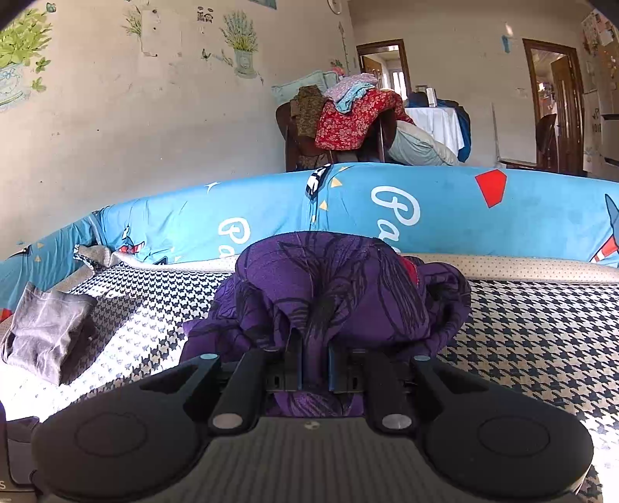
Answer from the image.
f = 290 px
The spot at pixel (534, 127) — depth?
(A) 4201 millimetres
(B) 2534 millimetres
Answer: (B)
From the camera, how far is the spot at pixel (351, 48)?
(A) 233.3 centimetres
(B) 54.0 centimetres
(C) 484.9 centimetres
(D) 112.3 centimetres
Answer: (A)
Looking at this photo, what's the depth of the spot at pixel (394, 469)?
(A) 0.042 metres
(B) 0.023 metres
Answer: (A)
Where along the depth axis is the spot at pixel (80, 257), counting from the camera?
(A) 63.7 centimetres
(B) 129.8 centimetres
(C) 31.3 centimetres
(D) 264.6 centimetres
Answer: (A)
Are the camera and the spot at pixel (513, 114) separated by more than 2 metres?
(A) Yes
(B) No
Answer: (A)
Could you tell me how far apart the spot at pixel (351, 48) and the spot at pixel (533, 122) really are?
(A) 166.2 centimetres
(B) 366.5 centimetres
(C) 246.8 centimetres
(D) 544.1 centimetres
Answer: (C)
